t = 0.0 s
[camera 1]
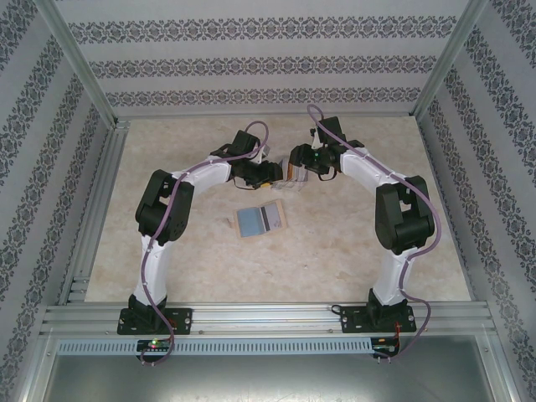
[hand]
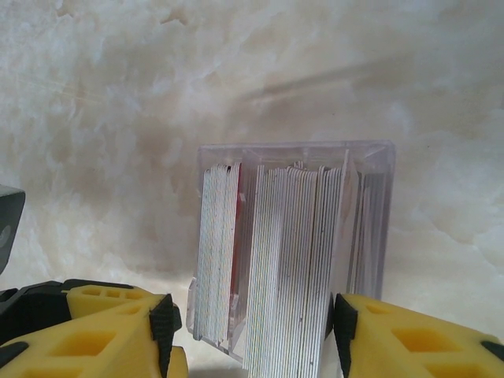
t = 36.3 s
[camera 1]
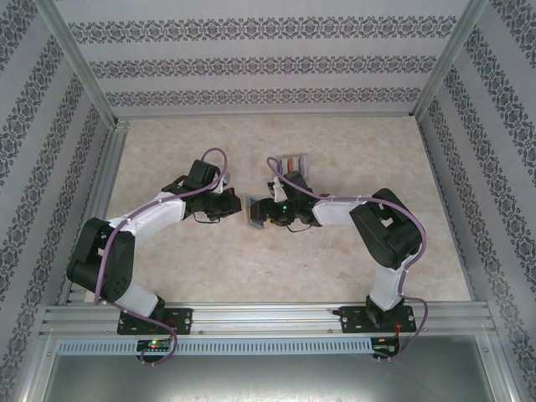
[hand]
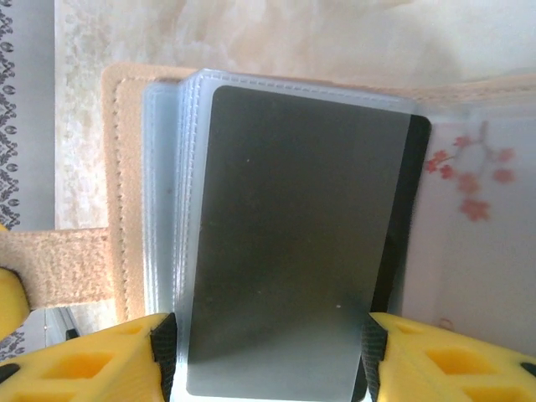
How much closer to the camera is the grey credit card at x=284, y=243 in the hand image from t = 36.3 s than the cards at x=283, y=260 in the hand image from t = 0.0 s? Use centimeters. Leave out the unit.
3.2

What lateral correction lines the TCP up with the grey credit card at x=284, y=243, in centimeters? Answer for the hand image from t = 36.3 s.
0.4 to the right

